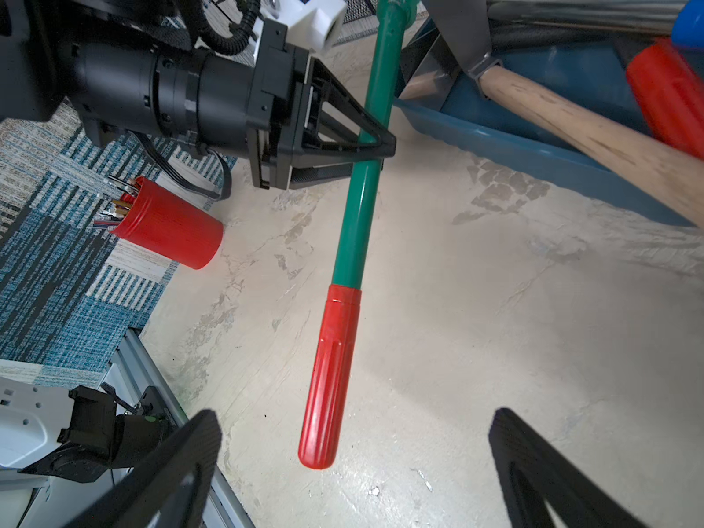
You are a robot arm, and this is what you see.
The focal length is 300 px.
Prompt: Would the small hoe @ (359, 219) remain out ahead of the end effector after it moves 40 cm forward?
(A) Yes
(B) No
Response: (B)

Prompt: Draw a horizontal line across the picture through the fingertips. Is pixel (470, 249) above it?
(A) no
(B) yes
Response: (B)

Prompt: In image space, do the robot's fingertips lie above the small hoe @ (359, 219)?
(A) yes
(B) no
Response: (B)

